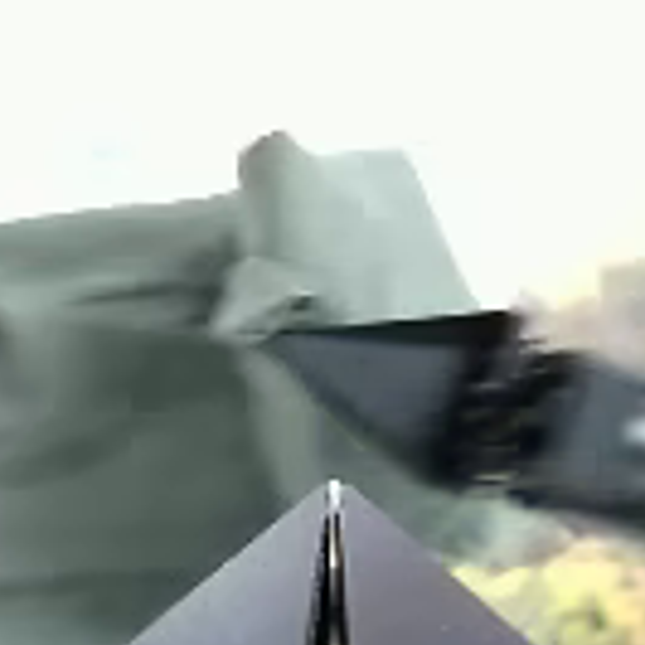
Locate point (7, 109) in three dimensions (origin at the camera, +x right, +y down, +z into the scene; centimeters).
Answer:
(-16.6, -11.3, 61.8)

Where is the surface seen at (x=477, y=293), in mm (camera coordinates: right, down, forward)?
(90, -17, 679)

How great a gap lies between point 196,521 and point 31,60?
0.260m

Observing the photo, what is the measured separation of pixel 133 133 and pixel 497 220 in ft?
0.716

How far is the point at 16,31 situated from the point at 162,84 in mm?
82

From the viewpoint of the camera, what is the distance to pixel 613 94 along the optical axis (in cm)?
73.6

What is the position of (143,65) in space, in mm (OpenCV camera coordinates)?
(-99, -142, 649)

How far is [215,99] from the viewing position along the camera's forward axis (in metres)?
0.661

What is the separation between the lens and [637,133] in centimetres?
73.7

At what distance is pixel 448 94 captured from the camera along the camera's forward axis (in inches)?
28.01

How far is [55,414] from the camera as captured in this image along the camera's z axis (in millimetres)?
571

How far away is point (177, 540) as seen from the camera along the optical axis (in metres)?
0.586

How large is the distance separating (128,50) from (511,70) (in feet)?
0.784

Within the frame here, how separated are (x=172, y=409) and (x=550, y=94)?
31.4 centimetres

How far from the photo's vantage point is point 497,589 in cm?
64.3

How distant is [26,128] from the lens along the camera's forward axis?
61.9 centimetres

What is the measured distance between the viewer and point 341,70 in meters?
0.694

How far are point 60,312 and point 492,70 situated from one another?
1.029 feet
